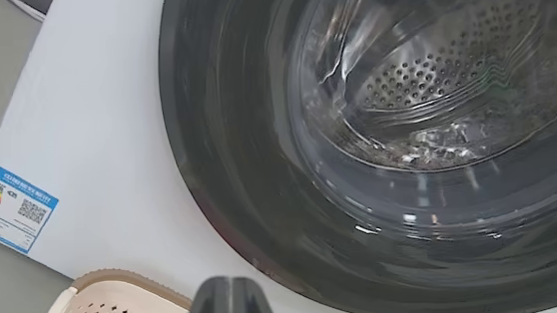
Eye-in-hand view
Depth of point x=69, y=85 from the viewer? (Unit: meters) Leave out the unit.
0.432
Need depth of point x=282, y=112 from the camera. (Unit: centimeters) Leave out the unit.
43.9
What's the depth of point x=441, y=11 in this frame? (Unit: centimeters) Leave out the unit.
41.7
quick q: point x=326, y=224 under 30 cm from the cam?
no
